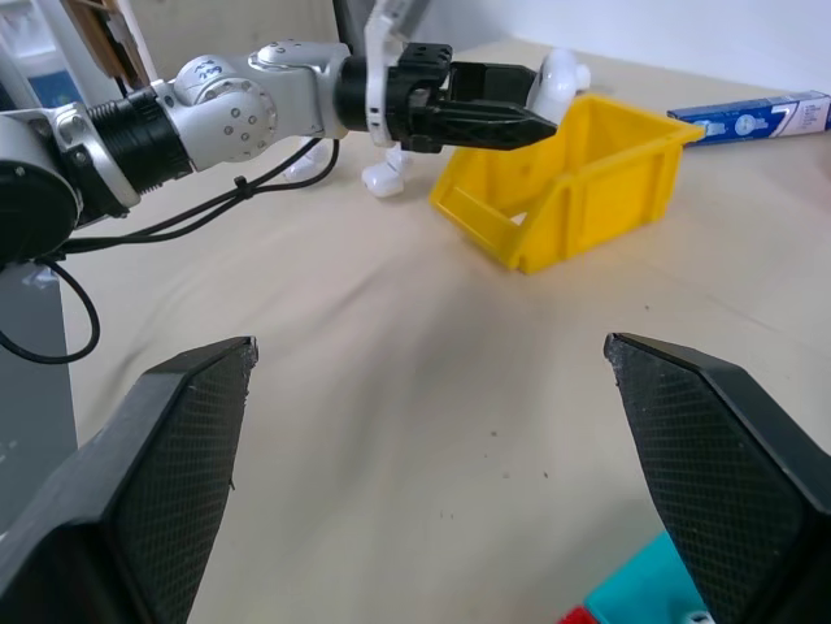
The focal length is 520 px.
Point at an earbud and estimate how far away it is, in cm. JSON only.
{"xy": [382, 178], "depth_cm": 50.0}
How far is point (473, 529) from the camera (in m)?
0.246
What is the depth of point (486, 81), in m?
0.312
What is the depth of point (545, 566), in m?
0.227
